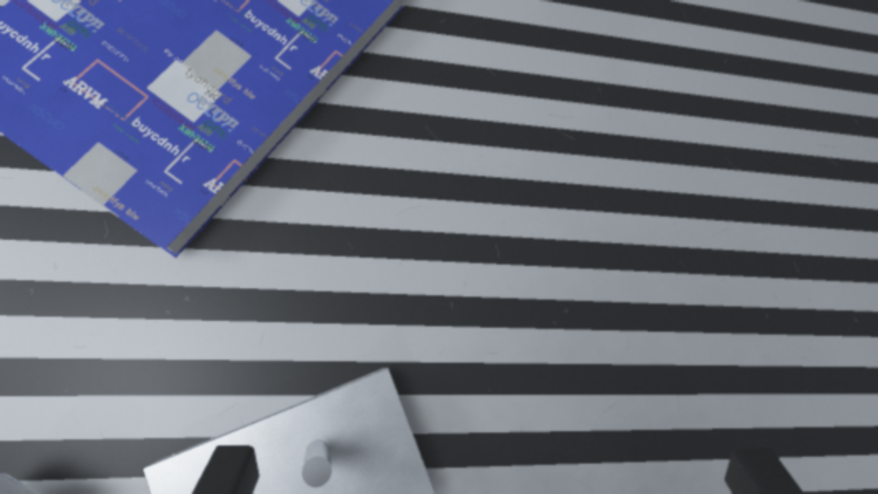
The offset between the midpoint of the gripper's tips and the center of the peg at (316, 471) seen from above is 42 mm.
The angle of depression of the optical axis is 72°.
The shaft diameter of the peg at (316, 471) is 12 mm.
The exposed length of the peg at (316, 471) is 63 mm.
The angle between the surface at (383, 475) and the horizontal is 0°.
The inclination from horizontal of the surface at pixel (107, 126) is 0°.
